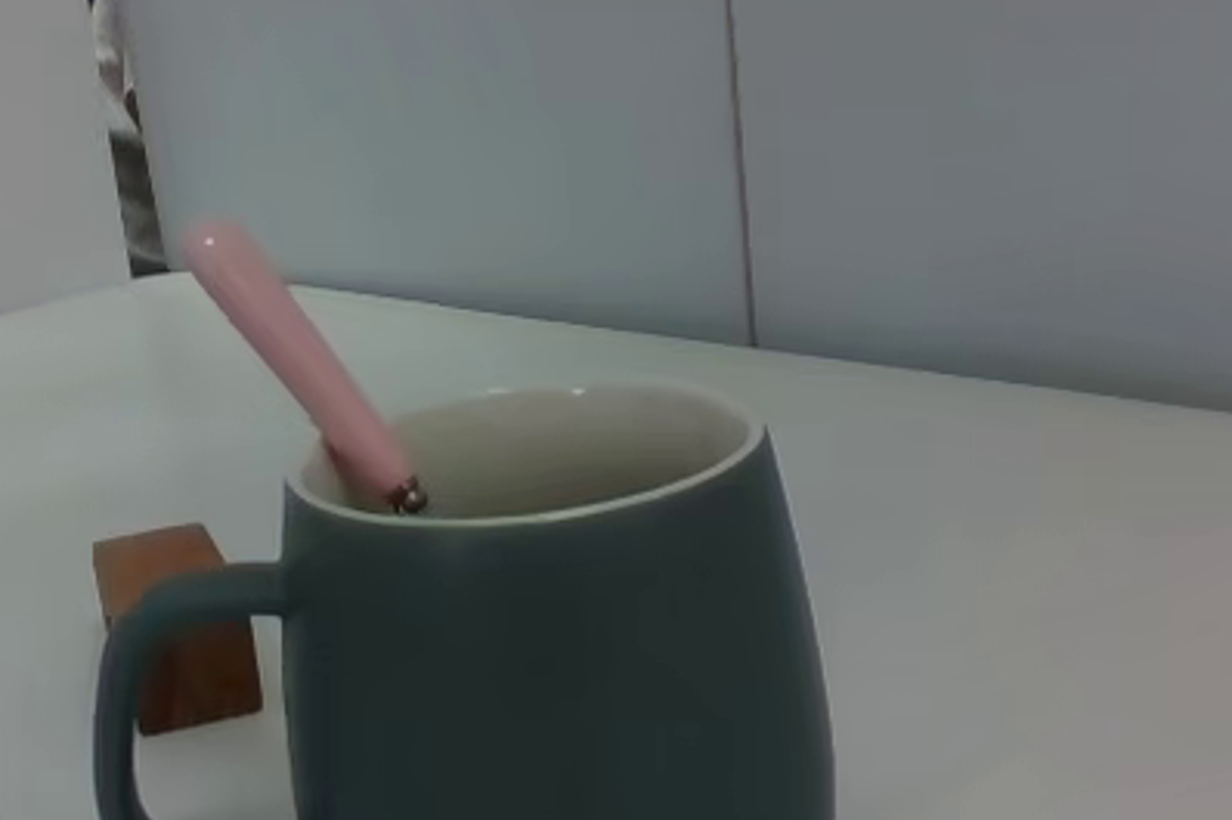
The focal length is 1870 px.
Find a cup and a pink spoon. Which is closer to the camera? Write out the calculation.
Cup: at (558, 713), depth: about 27.9 cm
Pink spoon: at (351, 437), depth: about 31.6 cm
Depths: 27.9 < 31.6
Answer: cup
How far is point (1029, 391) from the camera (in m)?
0.604
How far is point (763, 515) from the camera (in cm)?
29.0
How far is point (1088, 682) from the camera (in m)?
0.397
